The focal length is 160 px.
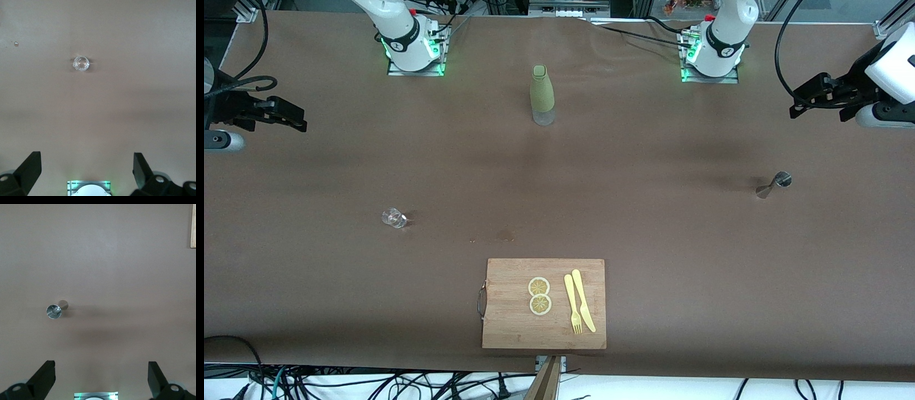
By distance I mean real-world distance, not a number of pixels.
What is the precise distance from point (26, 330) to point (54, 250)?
0.337 meters

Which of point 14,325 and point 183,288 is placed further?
point 14,325

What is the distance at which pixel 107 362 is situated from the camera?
682 millimetres

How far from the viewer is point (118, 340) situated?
660 mm

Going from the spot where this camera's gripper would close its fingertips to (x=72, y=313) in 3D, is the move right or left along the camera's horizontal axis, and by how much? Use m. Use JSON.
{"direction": "left", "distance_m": 0.106}

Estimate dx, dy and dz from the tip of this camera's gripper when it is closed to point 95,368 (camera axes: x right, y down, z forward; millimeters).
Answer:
(-16, 228, 527)

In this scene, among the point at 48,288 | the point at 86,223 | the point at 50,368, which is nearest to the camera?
the point at 50,368

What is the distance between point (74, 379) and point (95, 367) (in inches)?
4.27

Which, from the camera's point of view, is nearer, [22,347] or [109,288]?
[109,288]

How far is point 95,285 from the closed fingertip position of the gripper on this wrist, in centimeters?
47.3

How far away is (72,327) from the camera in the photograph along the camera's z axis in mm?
658

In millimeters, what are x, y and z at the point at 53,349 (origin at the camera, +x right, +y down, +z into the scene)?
(-186, 200, 680)

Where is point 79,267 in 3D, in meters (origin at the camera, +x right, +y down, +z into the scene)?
(-0.067, -0.130, 0.608)

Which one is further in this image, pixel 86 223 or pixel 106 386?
pixel 106 386

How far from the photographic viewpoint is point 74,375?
2.301ft

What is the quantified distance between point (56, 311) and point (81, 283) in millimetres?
155

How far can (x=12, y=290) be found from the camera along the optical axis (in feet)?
2.091

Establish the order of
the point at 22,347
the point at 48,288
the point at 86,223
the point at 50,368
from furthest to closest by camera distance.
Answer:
the point at 22,347, the point at 48,288, the point at 86,223, the point at 50,368

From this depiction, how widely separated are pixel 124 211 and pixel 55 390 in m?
0.791

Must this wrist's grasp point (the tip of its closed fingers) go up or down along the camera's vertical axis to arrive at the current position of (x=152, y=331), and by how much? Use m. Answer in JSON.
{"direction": "down", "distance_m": 0.062}

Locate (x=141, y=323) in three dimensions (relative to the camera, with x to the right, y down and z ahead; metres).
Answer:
(0.180, 0.087, 0.641)

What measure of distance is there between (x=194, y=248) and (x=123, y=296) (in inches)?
12.96

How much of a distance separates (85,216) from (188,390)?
2.838 feet

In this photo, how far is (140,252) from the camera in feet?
1.921

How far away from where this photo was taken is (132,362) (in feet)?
2.226

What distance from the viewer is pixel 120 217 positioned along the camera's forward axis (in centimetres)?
56.6

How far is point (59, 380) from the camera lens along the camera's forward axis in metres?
0.709
